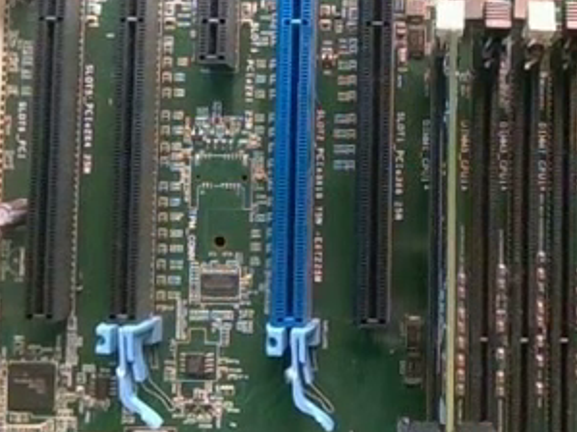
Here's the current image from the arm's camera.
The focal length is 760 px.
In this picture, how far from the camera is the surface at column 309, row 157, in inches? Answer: 7.7
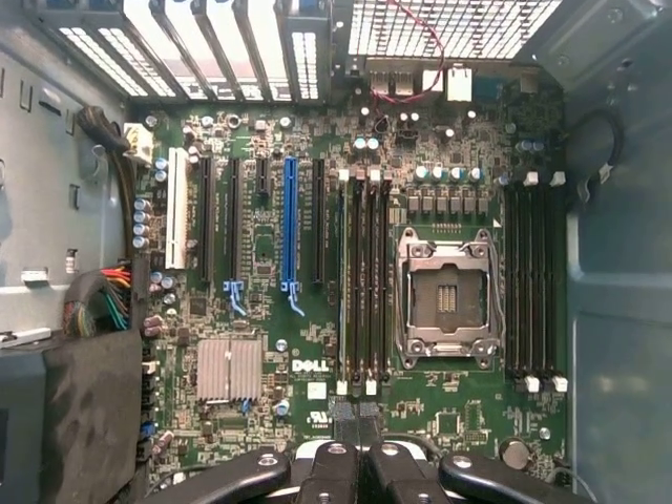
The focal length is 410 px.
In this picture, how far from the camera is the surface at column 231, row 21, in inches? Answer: 8.4
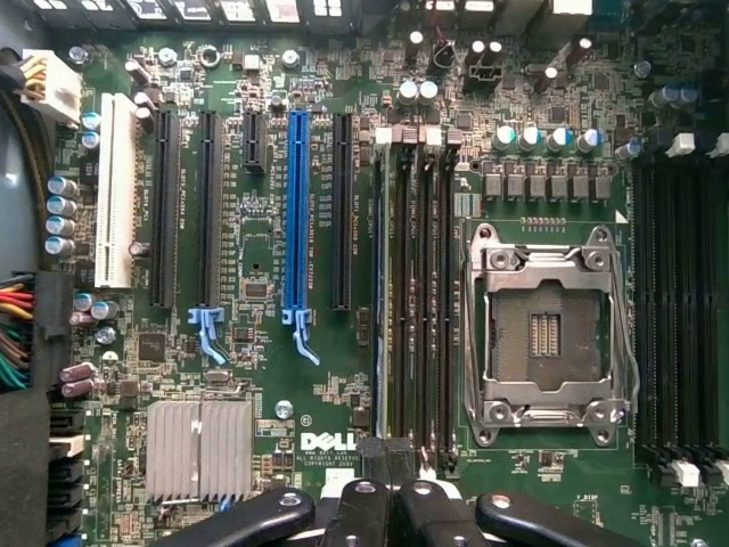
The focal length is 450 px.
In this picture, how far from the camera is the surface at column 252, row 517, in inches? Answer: 3.2
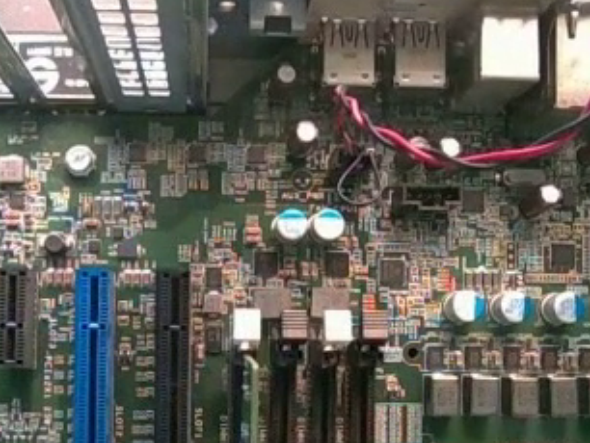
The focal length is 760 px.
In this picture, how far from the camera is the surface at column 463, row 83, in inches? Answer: 7.9
